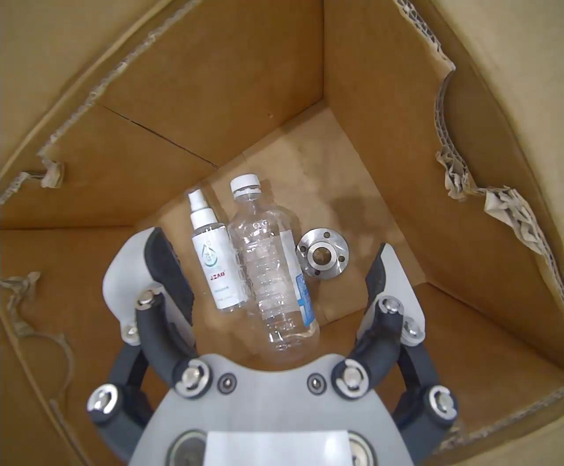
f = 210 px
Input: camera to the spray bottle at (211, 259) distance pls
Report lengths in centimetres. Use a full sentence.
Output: From where the picture was taken, the spray bottle at (211, 259) is about 21.9 cm away.
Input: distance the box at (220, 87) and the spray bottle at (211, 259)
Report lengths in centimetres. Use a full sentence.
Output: Taking depth into account, the box at (220, 87) and the spray bottle at (211, 259) are 15.5 cm apart.
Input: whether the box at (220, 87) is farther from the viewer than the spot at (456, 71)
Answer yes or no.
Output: Yes.
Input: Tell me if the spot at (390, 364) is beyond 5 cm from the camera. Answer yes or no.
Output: Yes.
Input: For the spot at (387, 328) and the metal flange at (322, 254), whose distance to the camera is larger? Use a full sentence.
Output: Ranking the spot at (387, 328) and the metal flange at (322, 254) by depth, the farther comes out as the metal flange at (322, 254).
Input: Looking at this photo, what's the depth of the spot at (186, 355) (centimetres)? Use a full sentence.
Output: From where the picture was taken, the spot at (186, 355) is about 6.7 cm away.
